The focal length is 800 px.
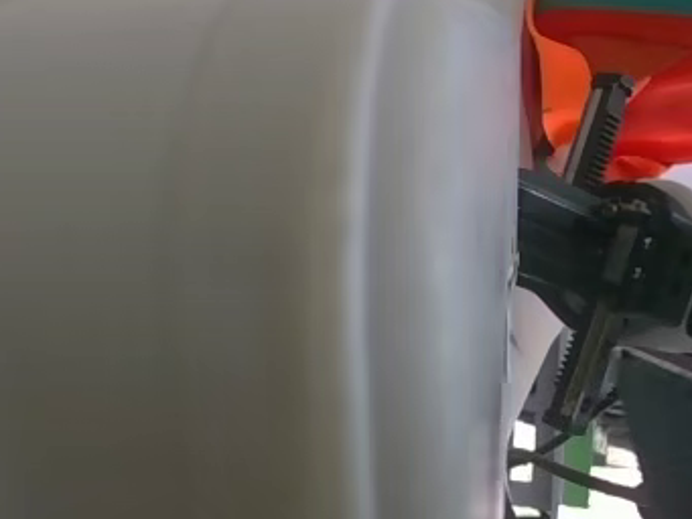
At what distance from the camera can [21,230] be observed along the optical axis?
0.186 ft

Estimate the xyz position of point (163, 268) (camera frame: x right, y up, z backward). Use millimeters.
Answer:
(-12, -1, -53)

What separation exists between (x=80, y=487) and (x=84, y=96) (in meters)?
0.03

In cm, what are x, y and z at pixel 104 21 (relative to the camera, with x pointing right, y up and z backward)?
(-2.1, 2.0, -6.9)

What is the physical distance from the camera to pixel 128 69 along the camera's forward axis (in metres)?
0.06

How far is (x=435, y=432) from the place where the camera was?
0.06 metres

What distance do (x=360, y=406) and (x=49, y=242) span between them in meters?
0.03

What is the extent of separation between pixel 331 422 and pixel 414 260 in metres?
0.01

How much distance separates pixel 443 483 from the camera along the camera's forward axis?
62 millimetres

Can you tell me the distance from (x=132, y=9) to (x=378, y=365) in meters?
0.04

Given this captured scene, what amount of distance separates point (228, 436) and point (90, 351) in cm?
1.1

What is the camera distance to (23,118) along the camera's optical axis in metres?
0.06

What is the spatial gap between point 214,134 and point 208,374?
17 millimetres

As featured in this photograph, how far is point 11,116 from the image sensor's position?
0.06m

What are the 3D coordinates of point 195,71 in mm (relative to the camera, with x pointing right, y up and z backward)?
(-11, 14, -61)

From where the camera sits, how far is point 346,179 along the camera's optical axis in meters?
0.06

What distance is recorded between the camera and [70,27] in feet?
0.23

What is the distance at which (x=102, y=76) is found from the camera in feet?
0.21
